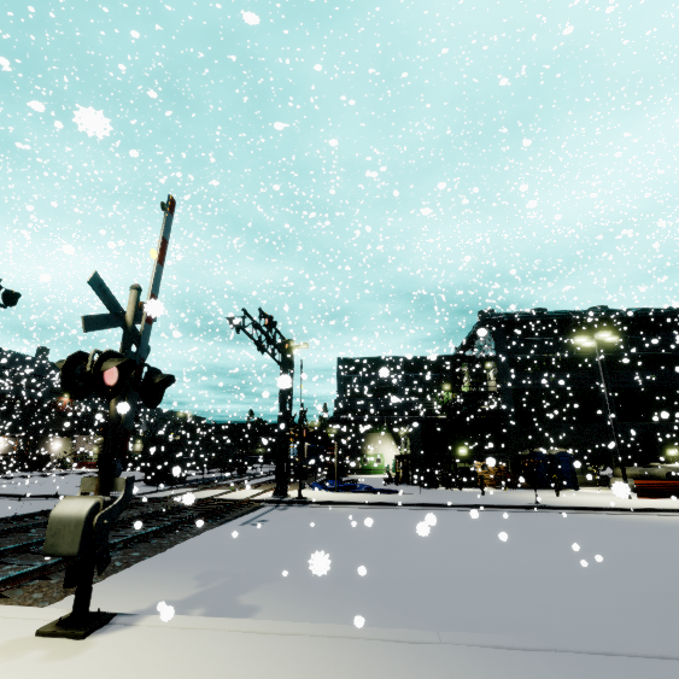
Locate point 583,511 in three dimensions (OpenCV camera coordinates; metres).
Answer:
(11.55, 8.22, 18.83)

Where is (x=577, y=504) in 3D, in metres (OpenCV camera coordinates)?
(11.96, 8.36, 19.99)

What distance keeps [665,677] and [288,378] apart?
210 inches

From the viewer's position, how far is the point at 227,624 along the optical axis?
17.9 ft

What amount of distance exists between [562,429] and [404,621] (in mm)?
32065

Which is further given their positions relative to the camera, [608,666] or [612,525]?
[612,525]

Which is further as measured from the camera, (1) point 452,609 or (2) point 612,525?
(2) point 612,525

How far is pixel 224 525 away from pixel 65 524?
417 inches

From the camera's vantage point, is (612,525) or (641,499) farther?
(641,499)

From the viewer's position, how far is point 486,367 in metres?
38.8

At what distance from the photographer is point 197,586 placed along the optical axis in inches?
310

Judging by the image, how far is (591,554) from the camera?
11.1m

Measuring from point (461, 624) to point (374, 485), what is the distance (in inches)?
1087

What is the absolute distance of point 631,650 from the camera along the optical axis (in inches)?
195

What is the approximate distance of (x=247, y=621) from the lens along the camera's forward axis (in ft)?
18.1

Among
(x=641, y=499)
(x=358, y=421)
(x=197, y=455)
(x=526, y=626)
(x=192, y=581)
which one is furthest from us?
(x=358, y=421)

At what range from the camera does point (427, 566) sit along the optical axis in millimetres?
9616

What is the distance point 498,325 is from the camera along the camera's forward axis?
34545mm

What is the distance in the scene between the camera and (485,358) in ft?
130

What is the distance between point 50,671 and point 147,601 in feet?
9.91

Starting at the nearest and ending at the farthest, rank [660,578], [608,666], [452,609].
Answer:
[608,666] < [452,609] < [660,578]

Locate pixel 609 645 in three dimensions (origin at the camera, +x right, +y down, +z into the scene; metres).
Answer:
(3.42, 3.89, 5.07)

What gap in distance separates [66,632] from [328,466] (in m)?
36.8
